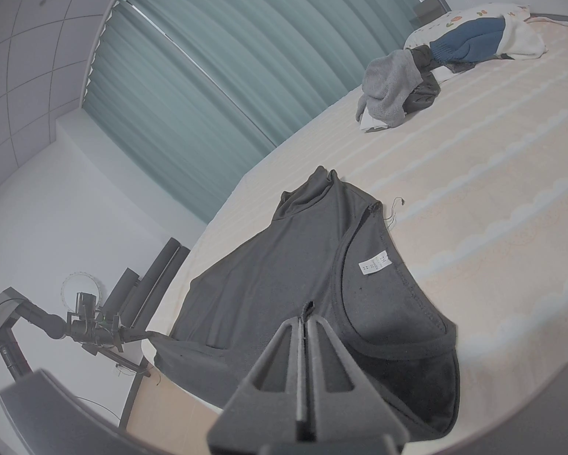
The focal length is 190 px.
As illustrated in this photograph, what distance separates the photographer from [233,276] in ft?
1.31

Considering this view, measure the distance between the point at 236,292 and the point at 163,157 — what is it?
2.30 metres

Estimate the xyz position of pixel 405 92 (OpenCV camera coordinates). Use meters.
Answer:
(0.237, -0.269, 0.280)

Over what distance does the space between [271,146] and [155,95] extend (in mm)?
1320

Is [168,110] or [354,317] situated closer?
[354,317]

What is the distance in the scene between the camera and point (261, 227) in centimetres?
48.5

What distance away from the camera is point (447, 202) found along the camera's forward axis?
15.6 centimetres

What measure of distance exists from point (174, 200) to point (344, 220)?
8.876 feet

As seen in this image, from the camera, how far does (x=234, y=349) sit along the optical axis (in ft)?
0.79

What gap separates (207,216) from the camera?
2.59 meters

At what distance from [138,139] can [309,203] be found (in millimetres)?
2523

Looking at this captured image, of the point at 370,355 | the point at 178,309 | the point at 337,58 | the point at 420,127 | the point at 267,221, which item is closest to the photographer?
the point at 370,355

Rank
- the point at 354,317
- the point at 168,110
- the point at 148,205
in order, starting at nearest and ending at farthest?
the point at 354,317 → the point at 168,110 → the point at 148,205

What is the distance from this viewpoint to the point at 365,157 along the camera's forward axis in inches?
13.17

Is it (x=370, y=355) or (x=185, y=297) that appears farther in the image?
(x=185, y=297)

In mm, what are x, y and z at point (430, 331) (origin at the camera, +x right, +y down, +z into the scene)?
(104, 77, 104)

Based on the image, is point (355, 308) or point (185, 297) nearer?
point (355, 308)

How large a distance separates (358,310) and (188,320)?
1.453 ft

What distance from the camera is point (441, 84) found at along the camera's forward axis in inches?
11.55

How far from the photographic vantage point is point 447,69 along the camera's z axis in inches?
10.87

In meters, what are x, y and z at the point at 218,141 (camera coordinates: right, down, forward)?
(-0.657, -0.842, 1.740)

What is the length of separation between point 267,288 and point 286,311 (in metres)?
0.07

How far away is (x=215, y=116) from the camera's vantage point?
1565 mm
